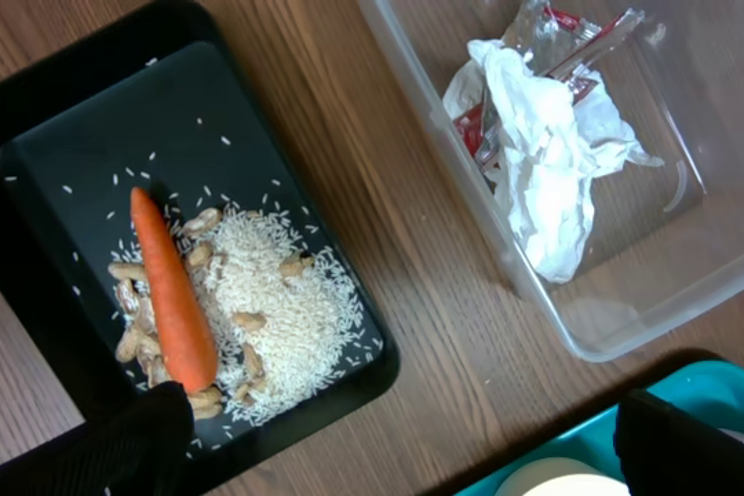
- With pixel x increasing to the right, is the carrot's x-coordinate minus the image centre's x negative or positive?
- Negative
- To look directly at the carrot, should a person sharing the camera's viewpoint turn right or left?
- Left
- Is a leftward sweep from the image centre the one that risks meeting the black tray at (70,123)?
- Yes
